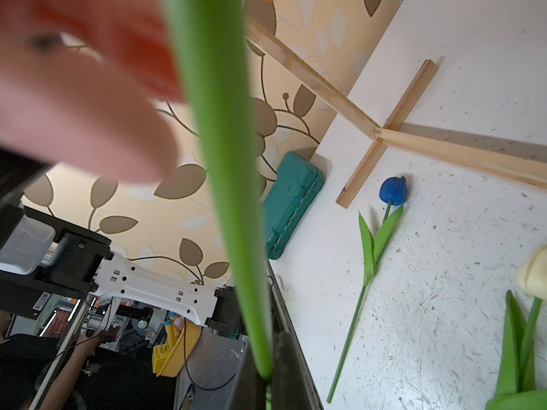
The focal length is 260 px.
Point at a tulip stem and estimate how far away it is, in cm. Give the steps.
Location: (526, 343)
Opposite edges: (520, 369), (537, 297)
Size in pixels = sqrt((537 - 520)**2 + (369 - 297)**2) = 74 px
True size ~ 5.7 cm
Depth = focal length * true size / size in pixels = 260 * 5.7 / 74 = 20.0 cm
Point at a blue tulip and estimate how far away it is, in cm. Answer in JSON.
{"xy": [392, 194], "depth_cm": 37.3}
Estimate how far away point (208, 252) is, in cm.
83.5
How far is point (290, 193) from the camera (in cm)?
61.2
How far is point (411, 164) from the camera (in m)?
0.395
